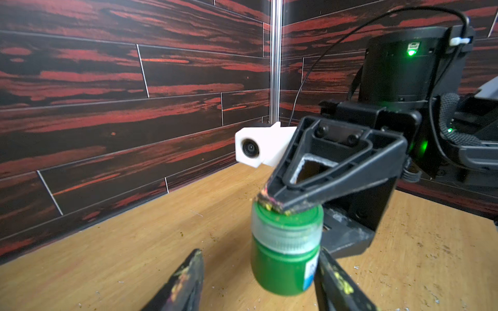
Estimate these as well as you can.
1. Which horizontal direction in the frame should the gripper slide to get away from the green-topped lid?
left
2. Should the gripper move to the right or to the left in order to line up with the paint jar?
right
